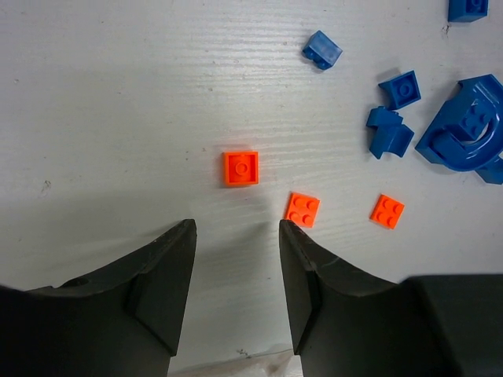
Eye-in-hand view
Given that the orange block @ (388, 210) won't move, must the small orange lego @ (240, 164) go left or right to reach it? Right.
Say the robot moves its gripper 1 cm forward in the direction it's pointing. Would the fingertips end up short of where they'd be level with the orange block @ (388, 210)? Yep.
